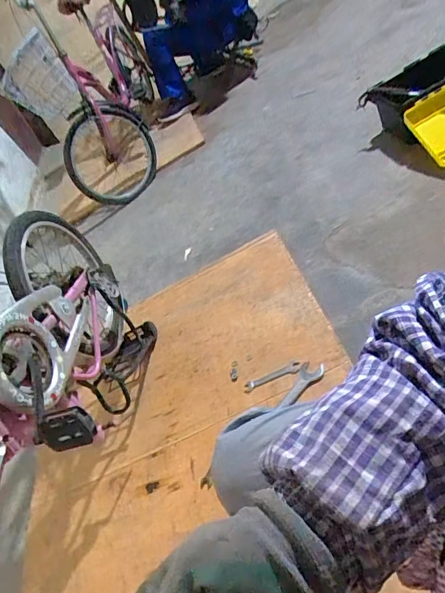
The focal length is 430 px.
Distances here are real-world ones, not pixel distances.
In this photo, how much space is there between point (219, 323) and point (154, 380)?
261mm

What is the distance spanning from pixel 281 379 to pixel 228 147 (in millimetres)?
1408

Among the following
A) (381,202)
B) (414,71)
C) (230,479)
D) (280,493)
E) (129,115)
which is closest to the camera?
(280,493)

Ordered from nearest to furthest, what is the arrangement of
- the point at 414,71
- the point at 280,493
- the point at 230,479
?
the point at 280,493 → the point at 230,479 → the point at 414,71

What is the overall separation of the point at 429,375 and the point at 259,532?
16.0 centimetres

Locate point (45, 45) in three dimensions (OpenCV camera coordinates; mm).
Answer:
(-828, -1172, 1987)

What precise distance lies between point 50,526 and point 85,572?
0.20 metres

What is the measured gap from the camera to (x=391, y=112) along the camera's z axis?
1589 mm

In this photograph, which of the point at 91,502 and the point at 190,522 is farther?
the point at 91,502

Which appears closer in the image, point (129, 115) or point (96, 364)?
point (96, 364)

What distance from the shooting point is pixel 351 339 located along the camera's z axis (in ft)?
3.52

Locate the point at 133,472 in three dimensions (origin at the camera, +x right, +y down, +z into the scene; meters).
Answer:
(-0.231, 0.457, 1.109)

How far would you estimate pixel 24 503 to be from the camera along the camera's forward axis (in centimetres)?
126.2

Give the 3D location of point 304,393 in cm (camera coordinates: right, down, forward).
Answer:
(19.6, 23.4, 102.4)

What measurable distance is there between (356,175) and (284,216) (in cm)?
30.5

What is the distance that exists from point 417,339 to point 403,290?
864mm

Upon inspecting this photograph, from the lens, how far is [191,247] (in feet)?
5.56

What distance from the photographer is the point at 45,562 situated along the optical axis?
3.489 feet

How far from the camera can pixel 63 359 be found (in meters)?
0.94

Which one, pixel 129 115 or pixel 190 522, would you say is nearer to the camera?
pixel 190 522

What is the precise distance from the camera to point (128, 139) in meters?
2.55

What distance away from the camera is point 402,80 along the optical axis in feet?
5.16

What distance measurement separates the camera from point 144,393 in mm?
1263
